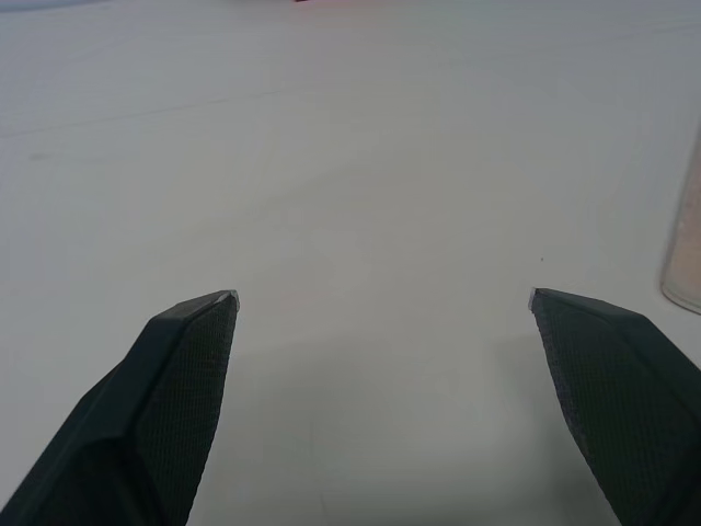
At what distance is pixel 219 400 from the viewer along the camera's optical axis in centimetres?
8.8

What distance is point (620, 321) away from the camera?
0.07 meters

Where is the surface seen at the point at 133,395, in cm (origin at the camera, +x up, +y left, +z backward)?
(-1.8, 3.1, -6.1)

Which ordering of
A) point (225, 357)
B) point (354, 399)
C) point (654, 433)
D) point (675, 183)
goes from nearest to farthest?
1. point (654, 433)
2. point (225, 357)
3. point (354, 399)
4. point (675, 183)

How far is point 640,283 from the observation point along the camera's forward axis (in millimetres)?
145

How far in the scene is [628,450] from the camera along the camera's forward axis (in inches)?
2.72

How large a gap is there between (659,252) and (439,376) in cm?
10.0

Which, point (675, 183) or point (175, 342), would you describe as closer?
point (175, 342)

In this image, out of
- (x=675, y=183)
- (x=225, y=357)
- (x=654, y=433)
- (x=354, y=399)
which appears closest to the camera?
(x=654, y=433)

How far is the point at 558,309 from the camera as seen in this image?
90 mm

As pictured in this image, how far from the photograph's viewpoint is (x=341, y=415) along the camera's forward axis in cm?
11.0

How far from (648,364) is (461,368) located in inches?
2.25

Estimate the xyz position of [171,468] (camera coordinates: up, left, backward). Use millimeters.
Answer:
(-31, 28, -66)

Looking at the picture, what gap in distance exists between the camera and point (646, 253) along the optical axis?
15.4cm

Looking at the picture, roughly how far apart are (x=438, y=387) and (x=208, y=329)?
63 millimetres

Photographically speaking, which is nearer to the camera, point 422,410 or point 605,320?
point 605,320

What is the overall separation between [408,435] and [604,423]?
46mm

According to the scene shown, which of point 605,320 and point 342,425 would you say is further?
point 342,425

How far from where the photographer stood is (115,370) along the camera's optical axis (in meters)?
0.07

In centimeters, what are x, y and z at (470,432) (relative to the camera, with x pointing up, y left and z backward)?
(-4.0, -2.9, -10.4)

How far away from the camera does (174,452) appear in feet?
0.22

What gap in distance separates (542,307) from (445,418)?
37 millimetres

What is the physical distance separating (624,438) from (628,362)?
0.51 inches
